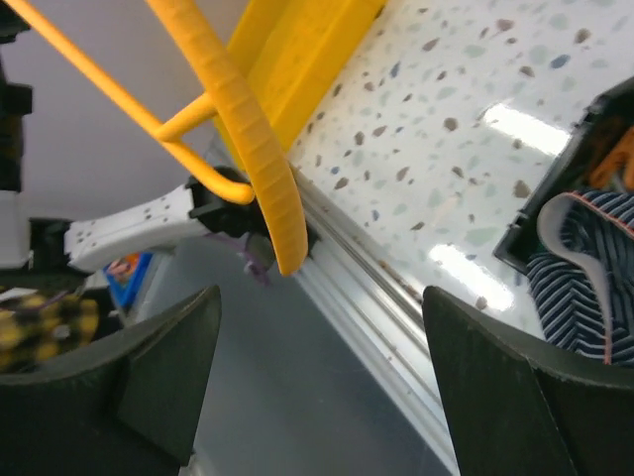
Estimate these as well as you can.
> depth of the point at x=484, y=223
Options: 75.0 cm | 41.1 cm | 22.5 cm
41.1 cm
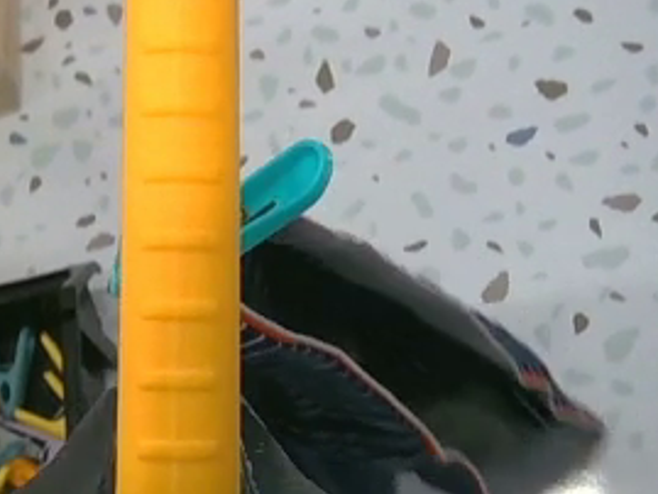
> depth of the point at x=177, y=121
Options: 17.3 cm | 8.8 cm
8.8 cm
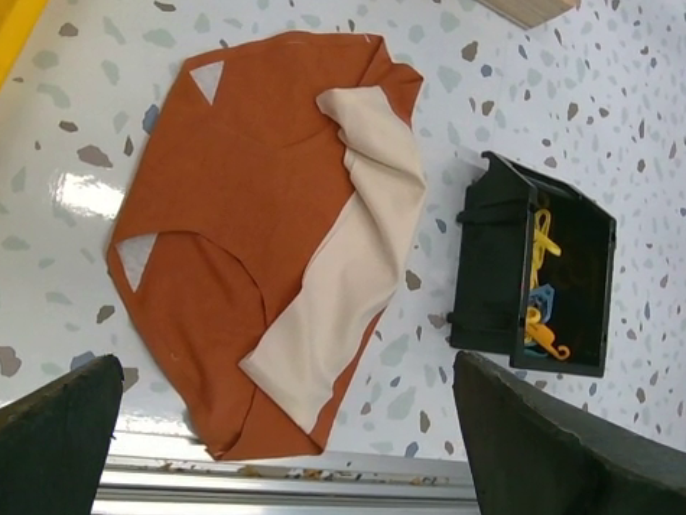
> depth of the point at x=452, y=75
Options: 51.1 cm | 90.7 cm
51.1 cm
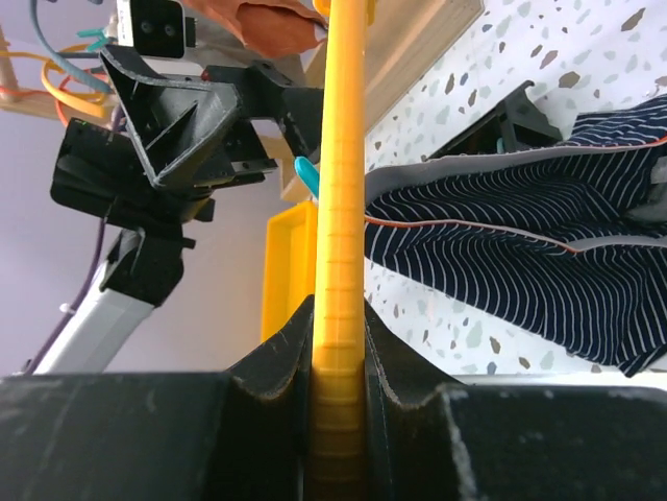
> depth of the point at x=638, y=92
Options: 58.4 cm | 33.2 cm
33.2 cm
